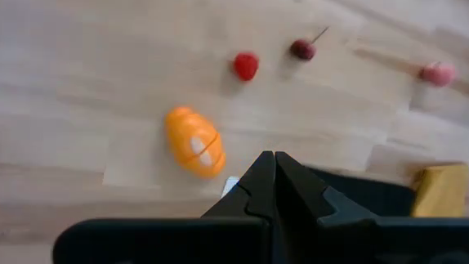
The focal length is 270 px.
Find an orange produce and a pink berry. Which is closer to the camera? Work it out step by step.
Orange produce: pixel (195, 140), depth ≈ 22.4 cm
Pink berry: pixel (436, 74), depth ≈ 34.3 cm
Comparison: 22.4 < 34.3
Closer to the camera: orange produce
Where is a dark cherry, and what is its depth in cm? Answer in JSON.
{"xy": [302, 49], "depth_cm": 26.6}
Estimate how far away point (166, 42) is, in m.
0.24
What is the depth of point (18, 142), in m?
0.21
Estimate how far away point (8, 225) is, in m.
0.22
